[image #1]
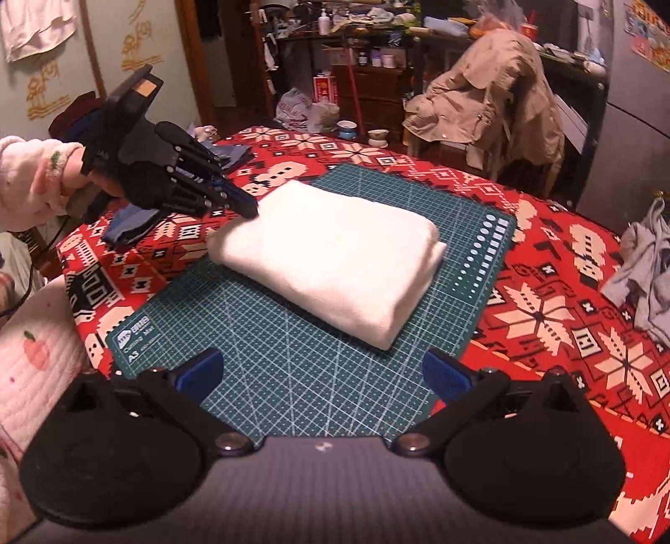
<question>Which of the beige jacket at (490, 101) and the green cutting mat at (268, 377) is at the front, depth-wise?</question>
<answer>The green cutting mat, by the look of it.</answer>
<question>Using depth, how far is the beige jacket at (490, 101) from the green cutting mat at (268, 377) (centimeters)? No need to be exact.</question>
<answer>The distance is about 96 cm.</answer>
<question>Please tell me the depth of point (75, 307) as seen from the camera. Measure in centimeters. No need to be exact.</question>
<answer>Its depth is about 32 cm.</answer>
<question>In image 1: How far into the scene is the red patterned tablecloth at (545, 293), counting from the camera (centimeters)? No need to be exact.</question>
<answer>27 cm or so.</answer>
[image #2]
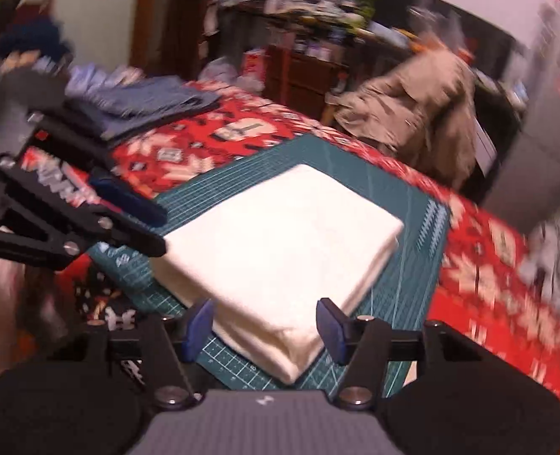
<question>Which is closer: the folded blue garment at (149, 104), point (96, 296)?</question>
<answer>Point (96, 296) is in front.</answer>
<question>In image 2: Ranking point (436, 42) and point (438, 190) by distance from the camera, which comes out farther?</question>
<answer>Point (436, 42).</answer>
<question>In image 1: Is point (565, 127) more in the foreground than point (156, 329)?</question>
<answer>nope</answer>
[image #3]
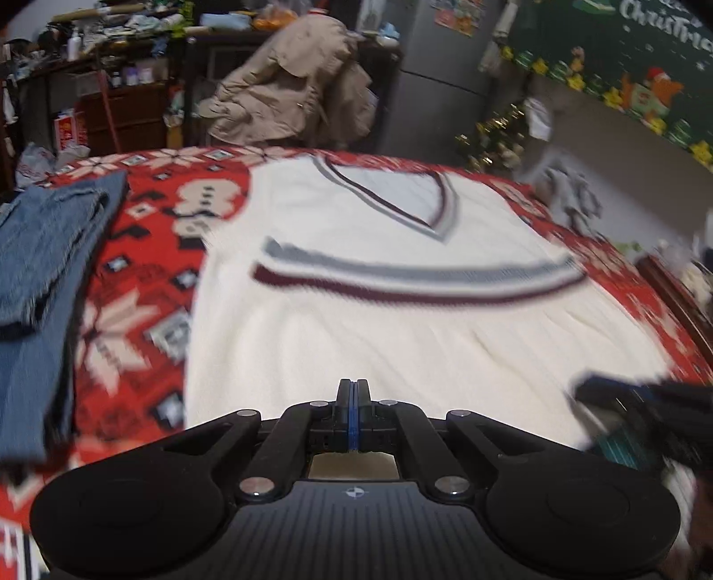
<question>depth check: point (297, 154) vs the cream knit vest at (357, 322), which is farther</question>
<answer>Point (297, 154) is more distant.</answer>
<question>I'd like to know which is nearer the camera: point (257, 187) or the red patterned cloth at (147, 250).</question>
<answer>The red patterned cloth at (147, 250), by the look of it.</answer>
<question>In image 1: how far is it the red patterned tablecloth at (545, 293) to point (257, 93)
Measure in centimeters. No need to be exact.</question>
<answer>265 cm or so.</answer>
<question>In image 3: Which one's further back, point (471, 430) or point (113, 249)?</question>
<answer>The farther one is point (113, 249).</answer>
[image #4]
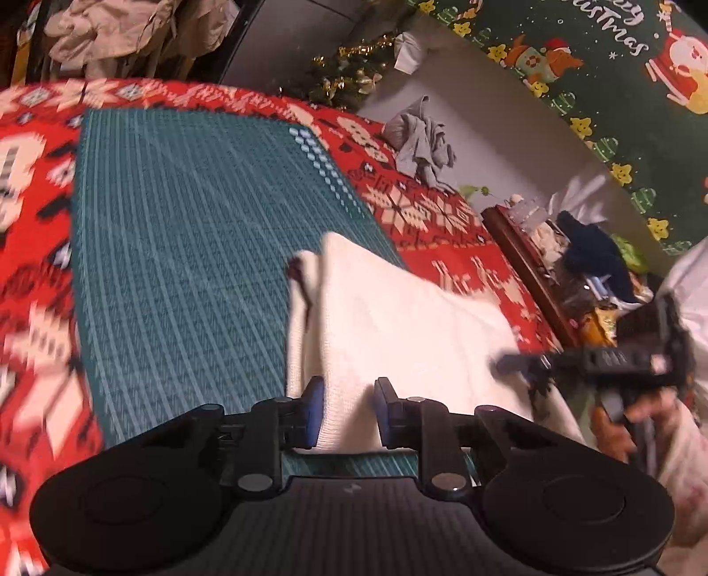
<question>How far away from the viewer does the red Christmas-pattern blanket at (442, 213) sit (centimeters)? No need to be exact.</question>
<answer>Roughly 49 cm.</answer>
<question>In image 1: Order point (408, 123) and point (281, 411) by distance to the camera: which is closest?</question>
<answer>Point (281, 411), it seems.</answer>
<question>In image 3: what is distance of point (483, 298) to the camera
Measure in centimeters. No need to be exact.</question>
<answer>Roughly 26 cm from the viewpoint.</answer>
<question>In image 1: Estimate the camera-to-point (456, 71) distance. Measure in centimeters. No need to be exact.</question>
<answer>Roughly 87 cm from the viewpoint.</answer>
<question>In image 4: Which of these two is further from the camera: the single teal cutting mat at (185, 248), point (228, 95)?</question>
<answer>I think point (228, 95).</answer>
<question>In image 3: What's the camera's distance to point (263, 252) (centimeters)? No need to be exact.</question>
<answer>23 cm.</answer>
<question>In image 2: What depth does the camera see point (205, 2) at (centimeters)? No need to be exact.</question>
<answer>I'd estimate 179 cm.</answer>
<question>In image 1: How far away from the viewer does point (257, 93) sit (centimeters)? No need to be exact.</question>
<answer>That's 226 cm.</answer>
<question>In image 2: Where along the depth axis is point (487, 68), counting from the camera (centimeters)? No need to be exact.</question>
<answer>Roughly 145 cm.</answer>
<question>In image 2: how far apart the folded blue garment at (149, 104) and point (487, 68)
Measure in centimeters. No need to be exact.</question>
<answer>199 cm or so.</answer>
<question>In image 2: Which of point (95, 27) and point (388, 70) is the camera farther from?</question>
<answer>Point (388, 70) is deeper.</answer>
